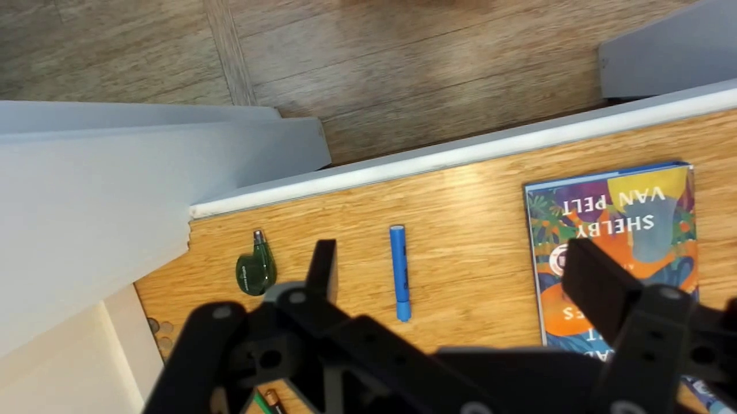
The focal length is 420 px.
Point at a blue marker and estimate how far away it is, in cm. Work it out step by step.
Pixel: (399, 273)
Endpoints: (396, 225), (404, 322)
Size in the image = sqrt((404 - 396)^2 + (322 - 225)^2) = 97 px
True size: about 12.3 cm
Depth = focal length * true size / size in the image = 420 * 12.3 / 97 = 53.3 cm
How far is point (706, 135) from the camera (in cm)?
43.1
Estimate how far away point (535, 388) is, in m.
0.085
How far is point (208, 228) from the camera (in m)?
0.543
